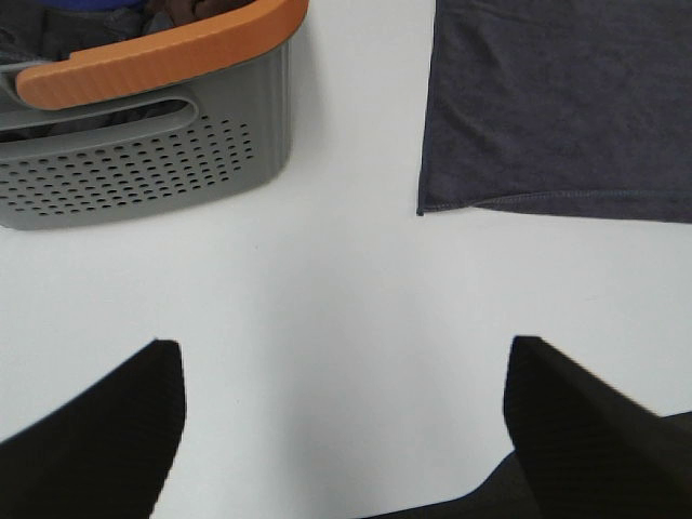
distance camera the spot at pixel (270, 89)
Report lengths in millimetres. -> about 310 millimeters
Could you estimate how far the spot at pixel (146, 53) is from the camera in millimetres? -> about 235 millimeters
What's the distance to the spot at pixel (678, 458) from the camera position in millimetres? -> about 72 millimeters
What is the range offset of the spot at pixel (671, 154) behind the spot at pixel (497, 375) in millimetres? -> about 76 millimeters
